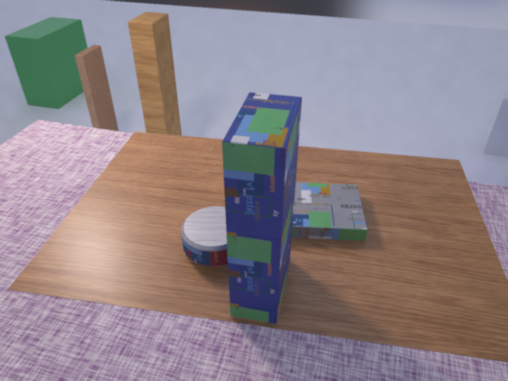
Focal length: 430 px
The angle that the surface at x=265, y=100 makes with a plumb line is 90°.
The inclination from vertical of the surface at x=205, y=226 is 90°.
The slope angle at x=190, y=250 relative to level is 90°.
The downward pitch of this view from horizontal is 37°.
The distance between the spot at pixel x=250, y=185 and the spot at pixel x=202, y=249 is 18.0 cm.
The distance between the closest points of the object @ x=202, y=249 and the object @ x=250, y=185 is 0.6 cm.
